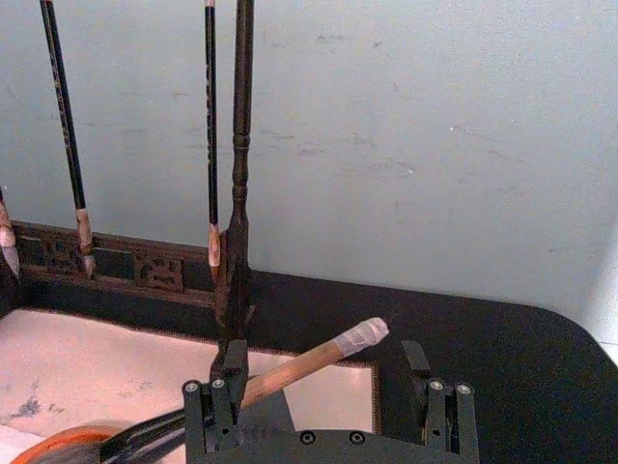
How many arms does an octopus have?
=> Eight
How far off is the surface at (x=343, y=123) from whoever took this picture in cm? No need to be exact. Digits only.
=> 43
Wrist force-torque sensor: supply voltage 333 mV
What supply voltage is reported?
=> 333 mV
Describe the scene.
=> A black table stands against a pale, scuffed wall, with a carved rack holding hanging calligraphy brushes on the left. In front, a light mat lies on the table, and a long-handled object with a pale wrapped end rests at an angle near an orange-rimmed item. Dark gripper jaws are visible at the bottom of the view.
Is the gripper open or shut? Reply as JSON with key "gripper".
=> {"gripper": "open"}
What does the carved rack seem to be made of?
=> Dark wood
